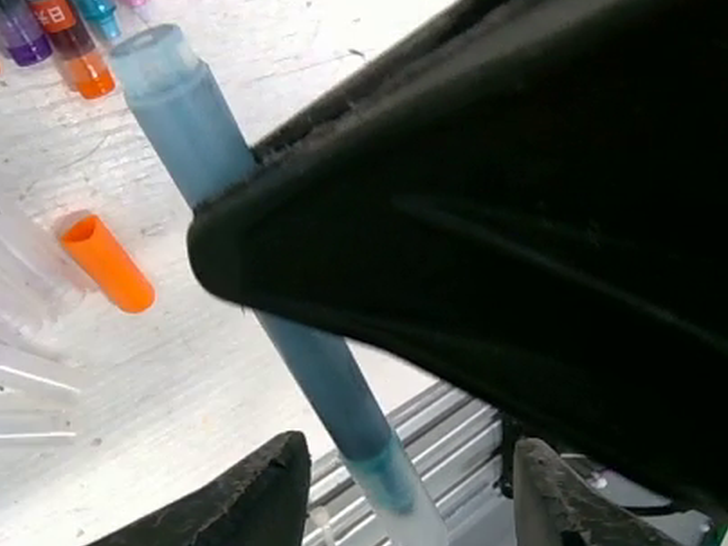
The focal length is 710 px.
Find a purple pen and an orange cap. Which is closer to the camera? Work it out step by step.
Purple pen: pixel (17, 27), depth ≈ 16.7 cm
Orange cap: pixel (89, 240), depth ≈ 19.8 cm
Depths: 16.7 < 19.8
Closer to the camera: purple pen
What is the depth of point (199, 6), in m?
0.20
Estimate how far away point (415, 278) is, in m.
0.09
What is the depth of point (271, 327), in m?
0.11
